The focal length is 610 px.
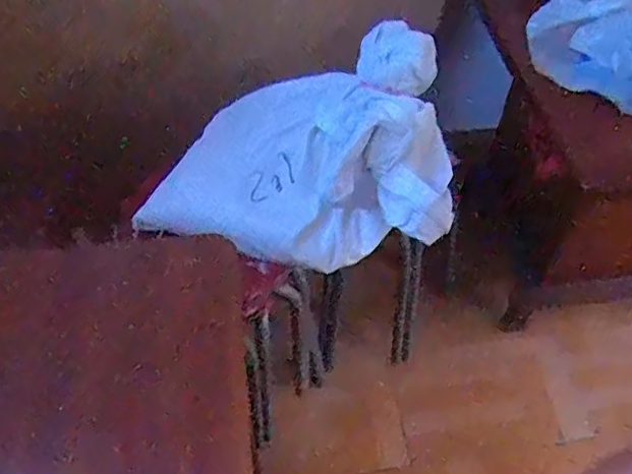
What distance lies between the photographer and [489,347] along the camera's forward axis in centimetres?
125.8

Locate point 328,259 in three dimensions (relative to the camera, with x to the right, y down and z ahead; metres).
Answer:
(0.017, 0.032, 0.868)

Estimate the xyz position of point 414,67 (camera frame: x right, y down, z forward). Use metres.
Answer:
(0.126, -0.217, 0.781)

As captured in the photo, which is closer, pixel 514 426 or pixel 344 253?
pixel 344 253

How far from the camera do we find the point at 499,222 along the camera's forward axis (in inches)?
41.31

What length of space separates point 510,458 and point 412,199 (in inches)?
31.44

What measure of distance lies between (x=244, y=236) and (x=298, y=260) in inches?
3.33

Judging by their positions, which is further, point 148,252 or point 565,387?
point 565,387

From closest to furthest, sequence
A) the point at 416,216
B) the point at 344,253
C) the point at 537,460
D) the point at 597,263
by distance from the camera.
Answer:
the point at 416,216 → the point at 344,253 → the point at 597,263 → the point at 537,460

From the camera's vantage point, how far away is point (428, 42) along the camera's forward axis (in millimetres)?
783

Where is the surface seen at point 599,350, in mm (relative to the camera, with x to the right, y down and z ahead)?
(610, 244, 1311)

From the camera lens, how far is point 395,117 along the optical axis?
0.726 metres

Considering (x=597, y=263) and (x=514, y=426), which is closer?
(x=597, y=263)

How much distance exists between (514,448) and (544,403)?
0.113m

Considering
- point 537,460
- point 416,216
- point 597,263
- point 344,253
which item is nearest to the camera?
point 416,216

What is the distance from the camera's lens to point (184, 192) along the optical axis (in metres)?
0.859

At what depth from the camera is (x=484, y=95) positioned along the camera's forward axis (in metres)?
0.885

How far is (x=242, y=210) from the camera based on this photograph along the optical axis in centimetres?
86.4

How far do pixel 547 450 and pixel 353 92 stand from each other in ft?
2.913

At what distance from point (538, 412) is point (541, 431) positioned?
0.039m

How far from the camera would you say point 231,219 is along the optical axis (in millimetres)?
867

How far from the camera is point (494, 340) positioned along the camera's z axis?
1.246 metres

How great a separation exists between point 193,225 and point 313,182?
0.604 feet
